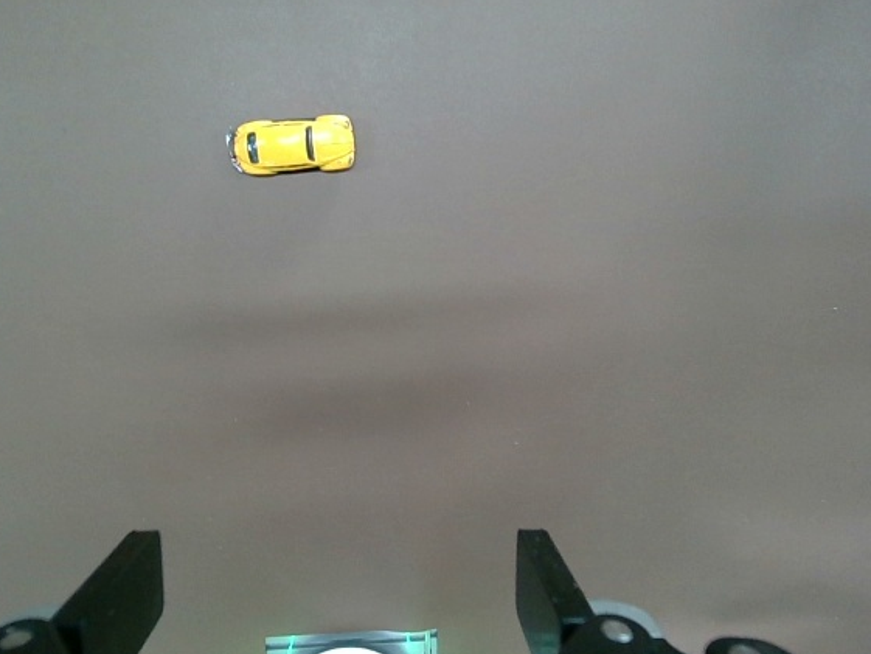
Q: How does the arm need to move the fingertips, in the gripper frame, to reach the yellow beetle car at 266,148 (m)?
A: Left: 0.087m, up: 0.170m and forward: 0.368m.
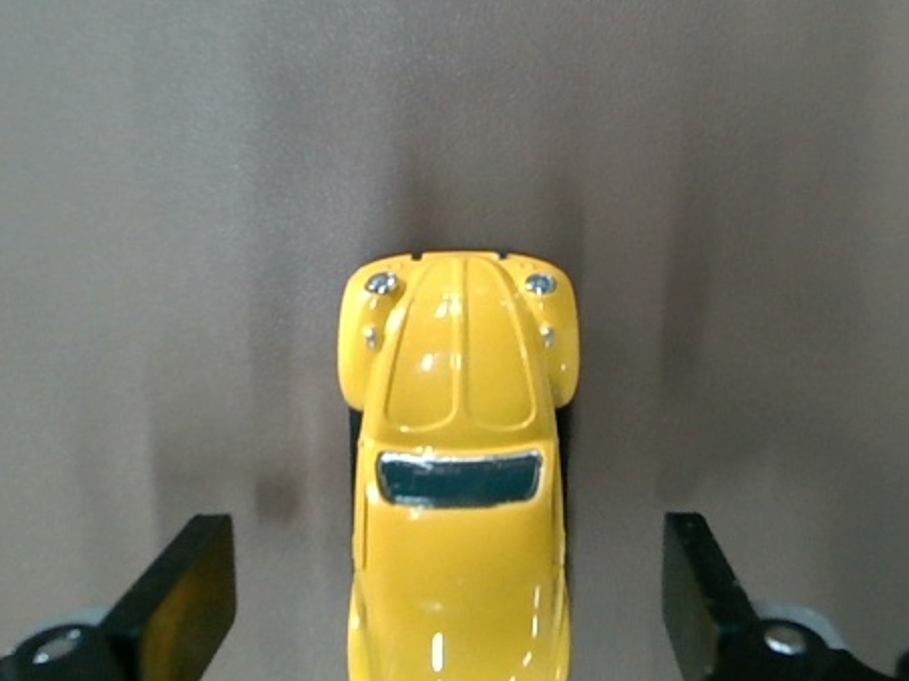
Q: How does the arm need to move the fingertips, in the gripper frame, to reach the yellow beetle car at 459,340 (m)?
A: Right: 0.003m, up: 0.045m and back: 0.017m.
